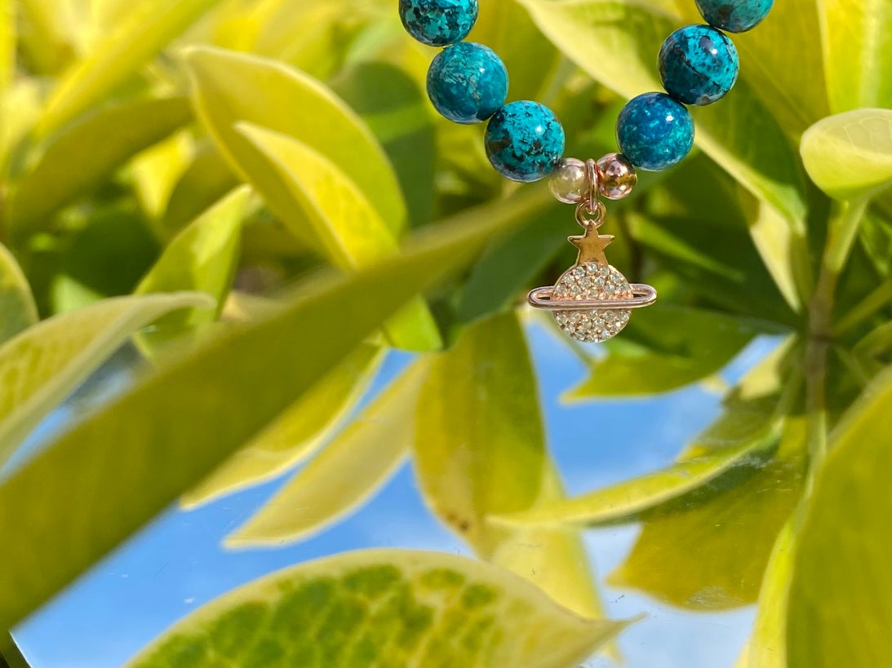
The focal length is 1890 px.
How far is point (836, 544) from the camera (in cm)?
10.9
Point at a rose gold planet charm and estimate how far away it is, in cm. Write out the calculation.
Pixel: (593, 274)
Endpoints: (592, 344), (593, 162)
Apparent span = sqrt((593 - 592)**2 + (344 - 162)**2) = 182 px
Physical span ~ 1.9 cm
Depth = focal length * physical span / apparent span = 1890 * 1.9 / 182 = 19.7 cm
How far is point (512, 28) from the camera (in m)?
0.22
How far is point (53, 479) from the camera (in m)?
0.11
